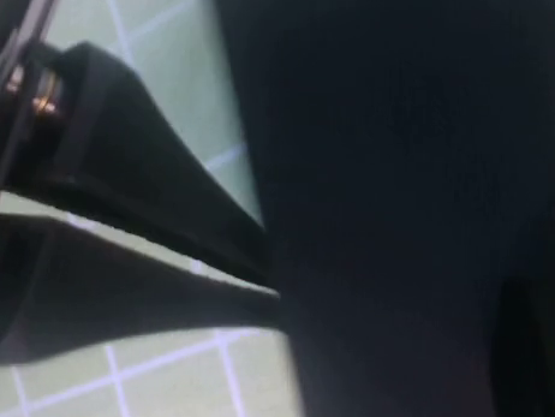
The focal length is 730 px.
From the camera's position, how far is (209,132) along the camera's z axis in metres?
0.239

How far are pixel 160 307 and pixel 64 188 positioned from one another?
0.032m

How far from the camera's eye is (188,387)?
236 millimetres

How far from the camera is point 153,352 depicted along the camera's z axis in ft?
0.797

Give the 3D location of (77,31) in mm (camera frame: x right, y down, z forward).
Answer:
(-74, -66, 271)

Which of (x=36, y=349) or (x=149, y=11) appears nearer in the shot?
(x=36, y=349)

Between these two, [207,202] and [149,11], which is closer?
[207,202]

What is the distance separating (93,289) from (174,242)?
2.1 centimetres

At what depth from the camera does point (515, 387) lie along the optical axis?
111mm

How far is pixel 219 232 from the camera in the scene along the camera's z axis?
0.507 ft

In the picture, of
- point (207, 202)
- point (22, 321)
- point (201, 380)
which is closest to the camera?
point (22, 321)

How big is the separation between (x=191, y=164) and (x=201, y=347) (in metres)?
0.100

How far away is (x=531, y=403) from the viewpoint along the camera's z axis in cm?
10.3

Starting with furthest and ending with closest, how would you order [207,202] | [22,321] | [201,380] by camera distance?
[201,380] > [207,202] > [22,321]

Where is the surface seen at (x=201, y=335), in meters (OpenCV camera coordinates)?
(-0.024, 0.041, 0.234)

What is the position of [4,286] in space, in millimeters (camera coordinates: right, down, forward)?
(-46, 13, 125)

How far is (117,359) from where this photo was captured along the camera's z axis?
9.83 inches

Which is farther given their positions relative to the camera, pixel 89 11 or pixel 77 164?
pixel 89 11

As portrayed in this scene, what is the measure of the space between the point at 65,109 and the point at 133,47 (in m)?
0.139

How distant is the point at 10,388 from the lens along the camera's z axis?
27.3cm

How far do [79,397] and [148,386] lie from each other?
0.099ft

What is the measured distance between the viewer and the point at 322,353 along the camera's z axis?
0.166m
